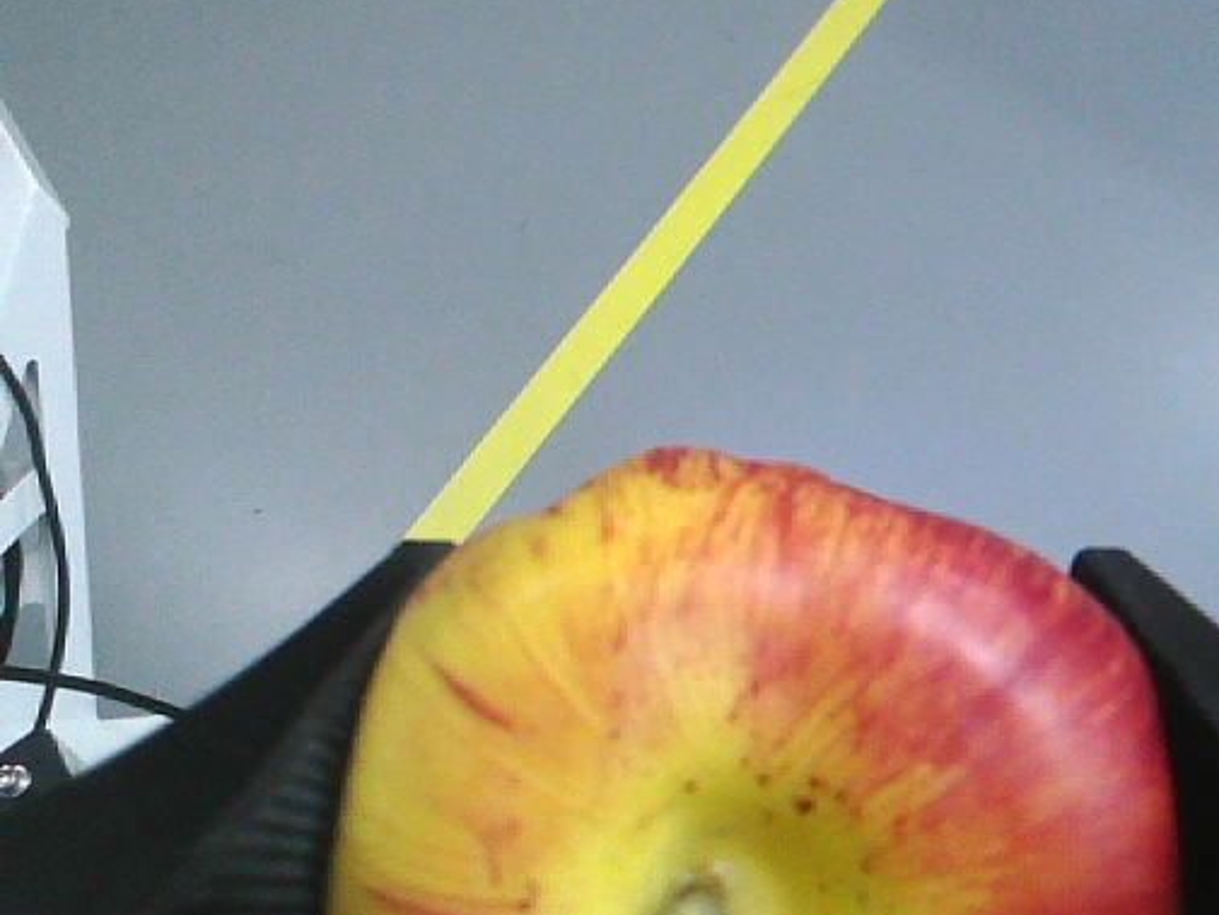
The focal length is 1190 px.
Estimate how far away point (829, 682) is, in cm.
9.0
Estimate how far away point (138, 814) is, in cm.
7.4
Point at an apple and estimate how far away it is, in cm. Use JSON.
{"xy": [720, 703], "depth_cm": 8.9}
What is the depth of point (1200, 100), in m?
1.448
